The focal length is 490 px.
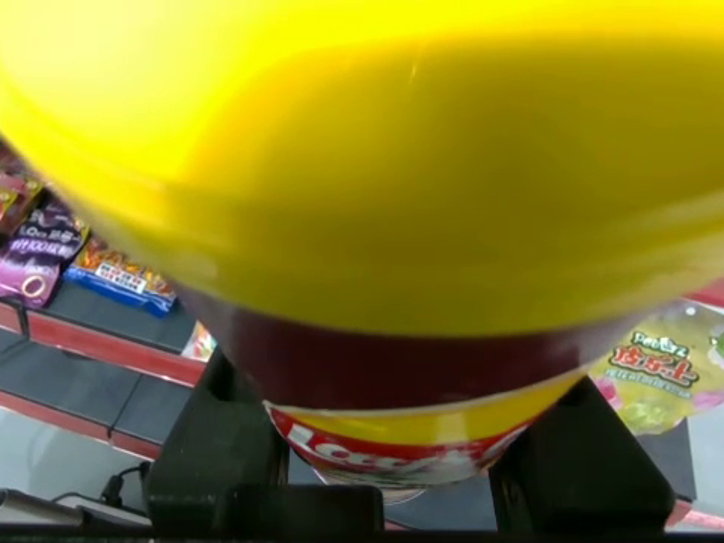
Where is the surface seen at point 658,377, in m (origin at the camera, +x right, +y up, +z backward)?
(0.312, -0.113, -0.543)

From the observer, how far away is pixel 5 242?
2.283ft

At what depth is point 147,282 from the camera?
651mm

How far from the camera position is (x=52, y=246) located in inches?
27.06

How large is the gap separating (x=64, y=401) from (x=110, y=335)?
465mm

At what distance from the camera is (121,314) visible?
64.7 centimetres

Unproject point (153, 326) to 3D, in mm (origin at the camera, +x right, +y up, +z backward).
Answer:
(-278, -74, -642)

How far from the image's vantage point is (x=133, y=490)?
3.151ft

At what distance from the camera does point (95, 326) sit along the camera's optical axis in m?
0.64

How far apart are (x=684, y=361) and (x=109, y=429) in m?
0.96

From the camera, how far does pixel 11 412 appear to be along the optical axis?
1.00m

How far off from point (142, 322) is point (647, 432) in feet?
2.14

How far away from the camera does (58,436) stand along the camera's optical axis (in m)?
0.99

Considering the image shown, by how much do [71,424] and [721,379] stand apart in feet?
3.50

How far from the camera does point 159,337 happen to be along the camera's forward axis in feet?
2.09

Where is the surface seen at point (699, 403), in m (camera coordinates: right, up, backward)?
(0.358, -0.141, -0.549)
